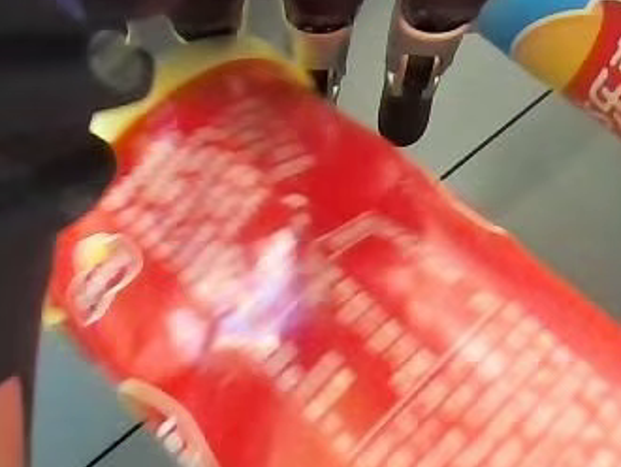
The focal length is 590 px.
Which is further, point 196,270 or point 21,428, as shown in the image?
point 196,270

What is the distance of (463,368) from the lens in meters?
0.091

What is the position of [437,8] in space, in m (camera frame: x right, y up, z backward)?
(0.021, 0.038, -0.104)

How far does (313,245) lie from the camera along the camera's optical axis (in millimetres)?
97

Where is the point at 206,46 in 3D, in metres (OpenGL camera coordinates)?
(-0.021, 0.037, -0.116)

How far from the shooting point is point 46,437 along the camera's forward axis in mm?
240

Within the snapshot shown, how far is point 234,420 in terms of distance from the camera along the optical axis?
8.9 centimetres

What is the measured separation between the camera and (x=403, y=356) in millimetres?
90

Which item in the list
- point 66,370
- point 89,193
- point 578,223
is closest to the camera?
point 89,193

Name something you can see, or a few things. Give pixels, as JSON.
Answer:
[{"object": "red can", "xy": [450, 398]}]

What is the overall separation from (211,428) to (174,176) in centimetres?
4.3

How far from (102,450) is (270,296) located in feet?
0.609

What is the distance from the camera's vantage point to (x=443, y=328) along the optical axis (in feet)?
0.305

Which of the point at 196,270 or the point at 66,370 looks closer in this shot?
the point at 196,270

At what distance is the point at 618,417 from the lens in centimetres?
9.2

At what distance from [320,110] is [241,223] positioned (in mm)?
28

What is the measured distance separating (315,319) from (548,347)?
0.037m

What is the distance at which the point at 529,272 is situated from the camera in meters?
0.104
